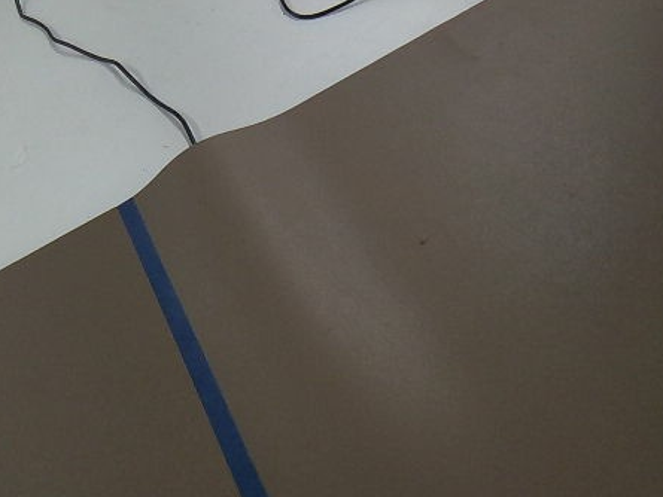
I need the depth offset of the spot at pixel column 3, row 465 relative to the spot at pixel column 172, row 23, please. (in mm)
-306
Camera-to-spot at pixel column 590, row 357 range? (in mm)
280
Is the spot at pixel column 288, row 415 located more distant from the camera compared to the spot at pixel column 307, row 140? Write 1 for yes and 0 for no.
0
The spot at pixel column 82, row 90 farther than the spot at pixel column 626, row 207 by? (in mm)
289
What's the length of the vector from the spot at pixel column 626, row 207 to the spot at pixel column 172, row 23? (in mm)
449
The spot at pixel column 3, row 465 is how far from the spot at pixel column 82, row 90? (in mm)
377
